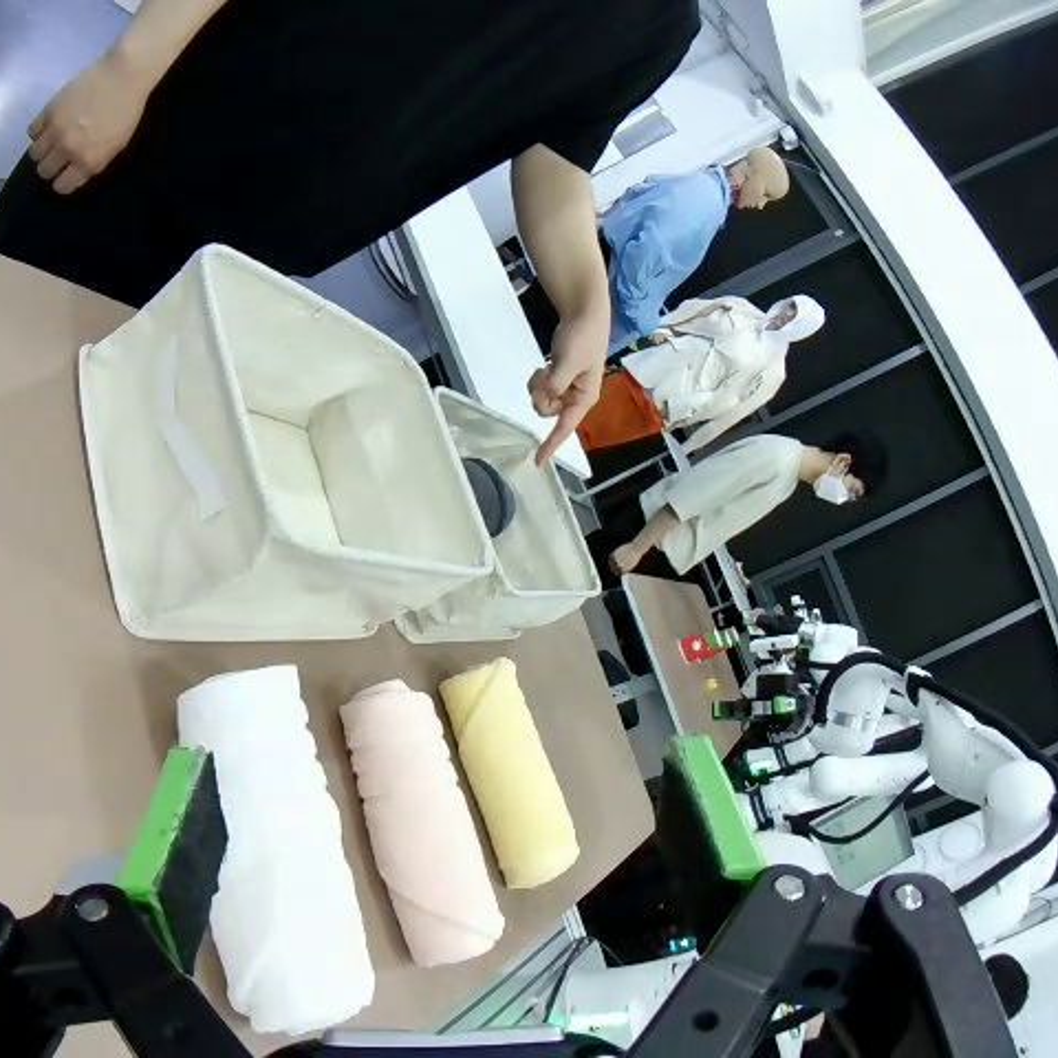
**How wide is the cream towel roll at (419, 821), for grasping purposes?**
around 7.4 centimetres

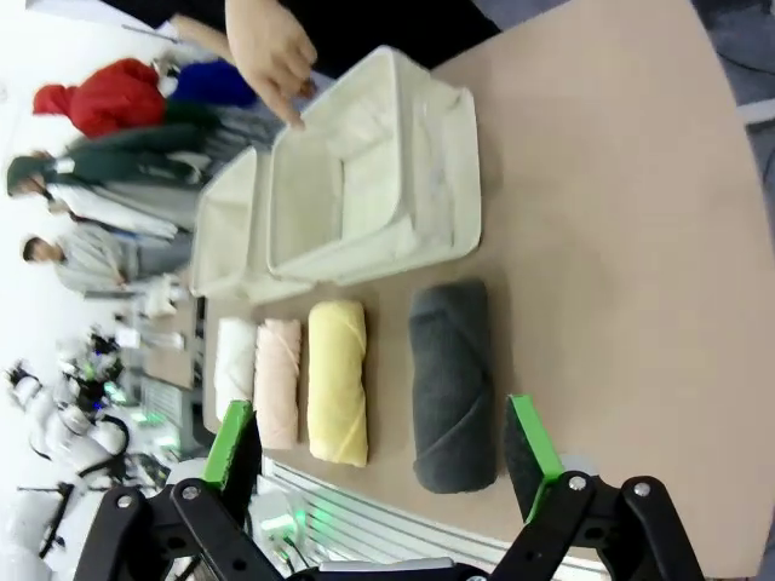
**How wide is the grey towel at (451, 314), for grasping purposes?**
around 8.0 centimetres

